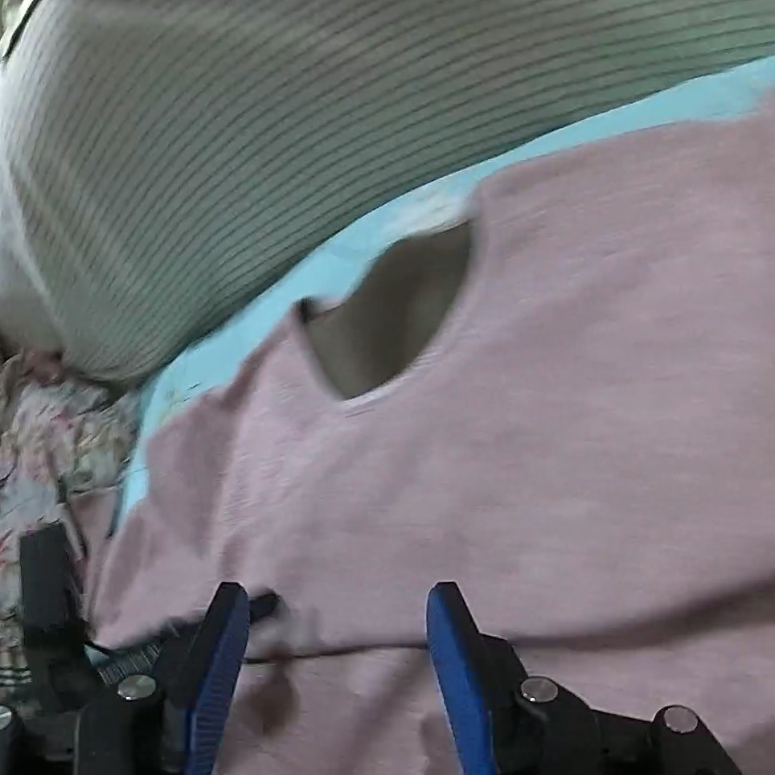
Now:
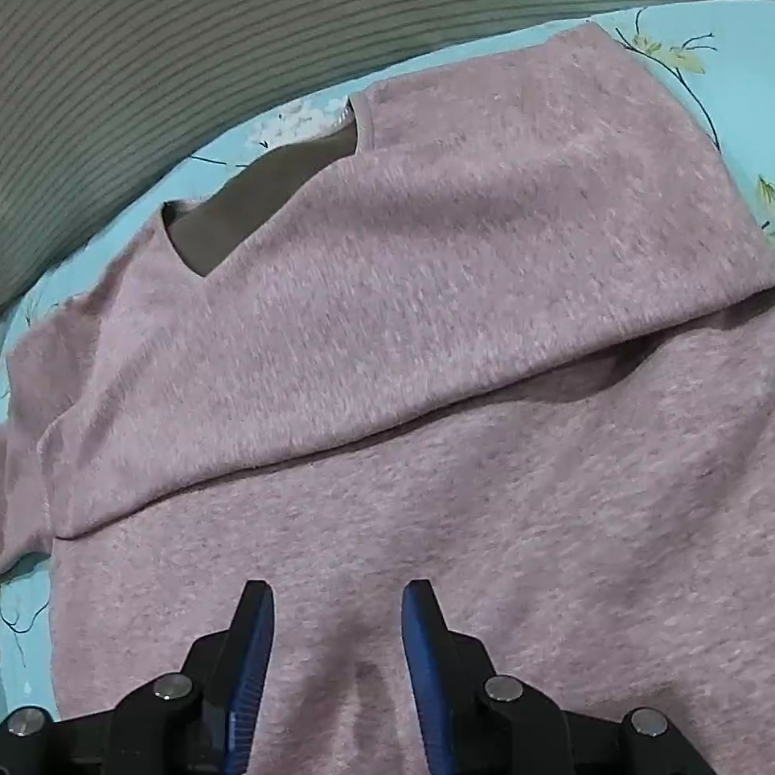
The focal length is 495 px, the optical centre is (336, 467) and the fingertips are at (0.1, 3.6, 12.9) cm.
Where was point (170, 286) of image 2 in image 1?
[303, 393]
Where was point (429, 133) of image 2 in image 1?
[557, 236]
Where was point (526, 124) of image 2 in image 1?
[670, 224]
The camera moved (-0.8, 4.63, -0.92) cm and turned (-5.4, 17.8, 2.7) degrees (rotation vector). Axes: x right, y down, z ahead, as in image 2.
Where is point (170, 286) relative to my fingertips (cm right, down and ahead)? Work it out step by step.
In image 1: (303, 393)
Lens distortion: too large to triangulate
Estimated depth: about 30.3 cm
Right of the camera: about -11.1 cm
Down from the camera: about -12.1 cm
From the fingertips = (right, down, depth) - fingertips = (-11.1, -12.1, 30.3) - (0.1, 3.6, 12.9) = (-11.2, -15.7, 17.4) cm
Is that point where the fingertips would close? no
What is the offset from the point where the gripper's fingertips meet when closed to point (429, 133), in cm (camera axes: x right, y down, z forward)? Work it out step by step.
In image 1: (557, 236)
Lens distortion: too large to triangulate
Estimated depth: about 22.4 cm
Right of the camera: about 5.2 cm
Down from the camera: about -18.5 cm
From the fingertips = (right, down, depth) - fingertips = (5.2, -18.5, 22.4) - (0.1, 3.6, 12.9) = (5.1, -22.1, 9.5) cm
Is that point where the fingertips would close? no
